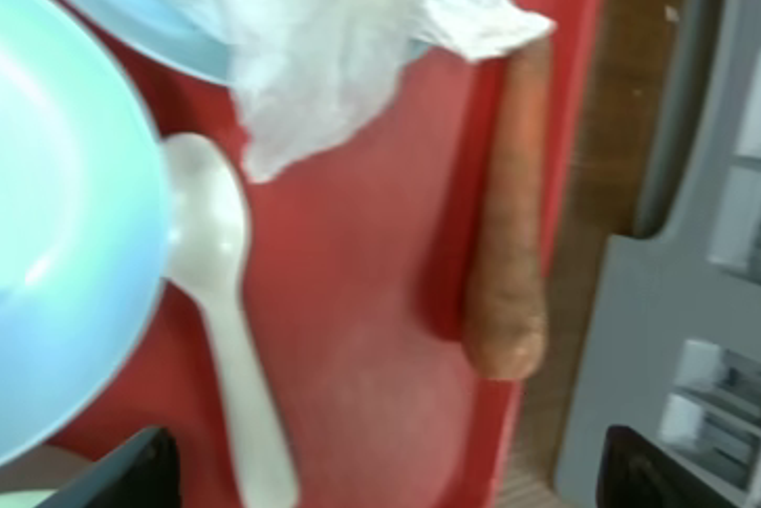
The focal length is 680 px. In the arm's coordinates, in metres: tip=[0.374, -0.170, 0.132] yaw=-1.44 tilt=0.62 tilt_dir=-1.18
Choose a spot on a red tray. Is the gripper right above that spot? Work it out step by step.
Red tray: pixel (401, 425)
Where the gripper would land: (178, 262)
Offset right in the image: about 0.105 m
Offset up in the image: about -0.116 m
Image right, in the arm's axes = (cos(yaw), sin(yaw)) = (cos(-1.44), sin(-1.44)) = (0.130, -0.991)
Image up, in the arm's axes = (-sin(yaw), cos(yaw)) = (0.991, 0.130)
Move = offset right * image right + offset up * image up = 0.105 * (0.130, -0.991) + (-0.116) * (0.991, 0.130) = (-0.101, -0.119) m
Goal = tip + move = (0.374, -0.170) + (-0.101, -0.119) = (0.273, -0.289) m
Distance to move = sqrt((-0.101)^2 + (-0.119)^2) = 0.156 m
Lined up (within 0.02 m)? 0.156 >= 0.02, so no
